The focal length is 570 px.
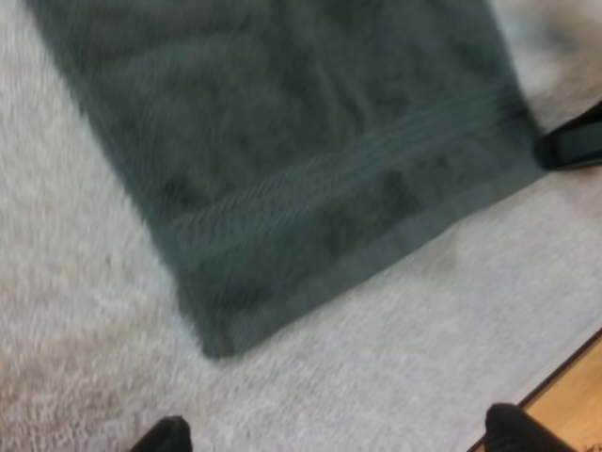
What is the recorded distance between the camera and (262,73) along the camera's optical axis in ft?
0.903

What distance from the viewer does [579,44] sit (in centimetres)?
41.3

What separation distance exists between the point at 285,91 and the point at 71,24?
9.8cm

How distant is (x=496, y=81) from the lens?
1.184 ft

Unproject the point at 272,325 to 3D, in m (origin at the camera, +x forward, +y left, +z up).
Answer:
(0.263, 0.019, -0.041)

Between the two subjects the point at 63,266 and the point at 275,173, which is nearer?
the point at 63,266

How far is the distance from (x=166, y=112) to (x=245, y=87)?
4.2cm

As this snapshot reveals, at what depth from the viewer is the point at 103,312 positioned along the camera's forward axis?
22.8 cm

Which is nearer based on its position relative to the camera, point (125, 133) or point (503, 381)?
point (125, 133)

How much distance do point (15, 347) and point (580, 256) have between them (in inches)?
12.95

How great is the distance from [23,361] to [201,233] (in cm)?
8.4

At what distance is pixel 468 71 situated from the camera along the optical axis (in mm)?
348

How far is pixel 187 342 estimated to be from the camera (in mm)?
244

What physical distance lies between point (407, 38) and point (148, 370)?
22.4 cm

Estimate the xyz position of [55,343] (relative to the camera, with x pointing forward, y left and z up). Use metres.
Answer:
(0.217, 0.097, -0.040)

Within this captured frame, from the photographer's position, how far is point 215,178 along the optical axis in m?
0.257

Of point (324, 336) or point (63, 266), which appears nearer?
point (63, 266)

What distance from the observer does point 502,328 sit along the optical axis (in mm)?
332

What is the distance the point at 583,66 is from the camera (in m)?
0.412

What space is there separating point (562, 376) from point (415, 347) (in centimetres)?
11.1

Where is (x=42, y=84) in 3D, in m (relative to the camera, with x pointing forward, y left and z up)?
(0.225, 0.105, 0.059)
